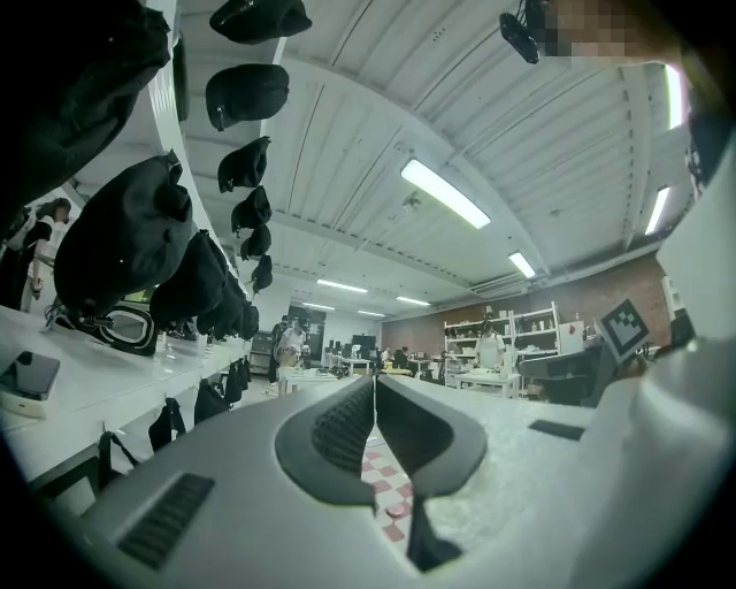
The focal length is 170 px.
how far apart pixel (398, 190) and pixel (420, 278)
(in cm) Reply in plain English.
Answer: From pixel (398, 190) to pixel (420, 278) it is 262.9 cm.
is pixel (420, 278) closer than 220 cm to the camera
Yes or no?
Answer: No
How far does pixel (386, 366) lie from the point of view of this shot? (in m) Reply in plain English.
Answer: Measured from the camera, pixel (386, 366) is 3.347 m away.
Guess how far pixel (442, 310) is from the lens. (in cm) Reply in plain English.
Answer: The z-distance from the camera to pixel (442, 310) is 491.6 cm.
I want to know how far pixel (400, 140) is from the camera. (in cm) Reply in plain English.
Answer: Measured from the camera, pixel (400, 140) is 128.2 cm away.
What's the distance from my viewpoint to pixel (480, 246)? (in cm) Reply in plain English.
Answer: In this image, the depth of pixel (480, 246) is roughly 272.3 cm.
